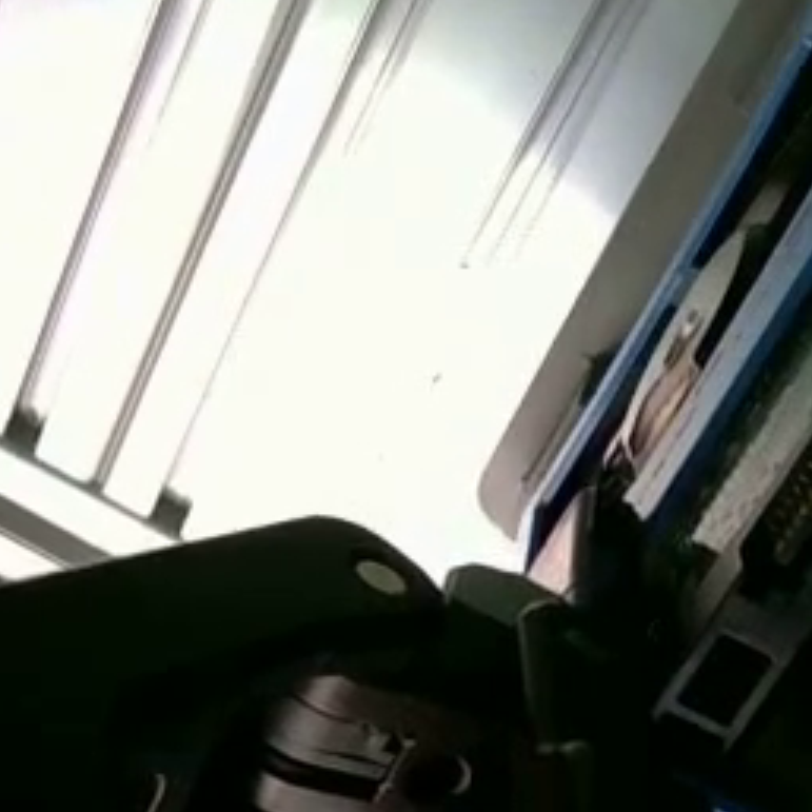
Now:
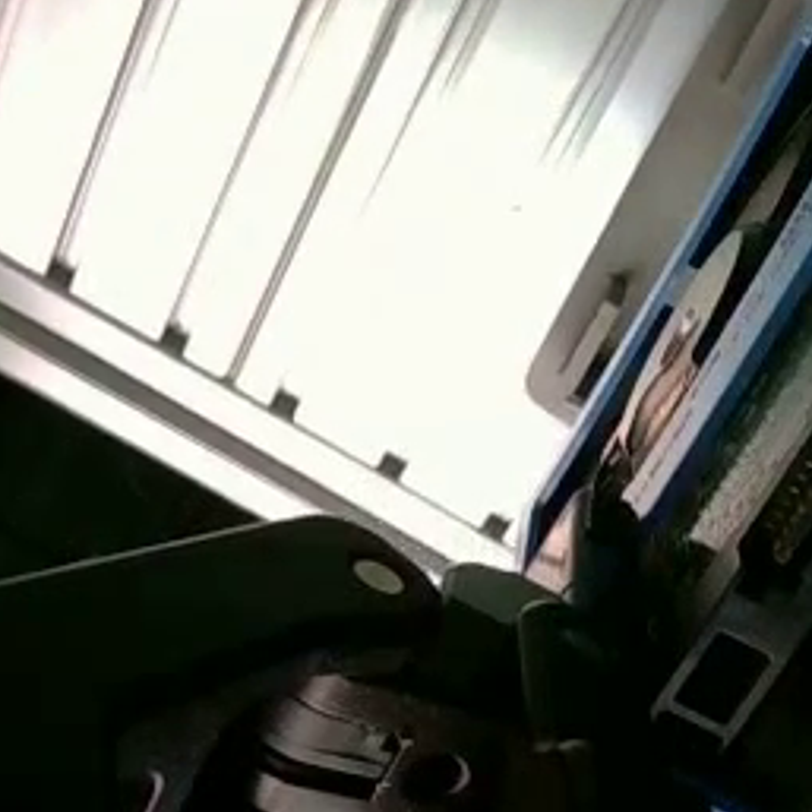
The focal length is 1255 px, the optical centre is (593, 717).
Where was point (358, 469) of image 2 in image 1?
hidden
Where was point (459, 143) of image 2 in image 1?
[382, 190]
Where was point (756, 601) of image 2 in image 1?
moved
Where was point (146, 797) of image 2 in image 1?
on the gripper
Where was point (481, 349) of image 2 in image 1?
[419, 455]
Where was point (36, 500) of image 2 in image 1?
hidden
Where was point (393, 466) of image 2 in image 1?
hidden
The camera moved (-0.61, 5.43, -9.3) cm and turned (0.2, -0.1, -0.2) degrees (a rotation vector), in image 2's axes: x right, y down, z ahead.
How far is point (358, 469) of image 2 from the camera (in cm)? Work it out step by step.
Match in image 1: hidden, so can't triangulate
Estimated depth ≈ 41.6 cm
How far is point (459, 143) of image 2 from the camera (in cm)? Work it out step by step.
Match in image 1: (382, 190)
Lens distortion: small
With the camera's turn undone = (382, 190) rotated by (-0.2, 0.1, 0.2) degrees = (386, 195)
Shift in x = 386 − 459 = -73 px
Pixels from centre = 386 − 593 = -207 px
Depth = (focal length × move right − pixels from centre × move ahead) / shift = (1255 × (-0.61) − (-207) × (-9.3)) / (-73) = (-765.55 − 1925.1) / (-73) = -2690.65 / (-73) = 36.9 cm
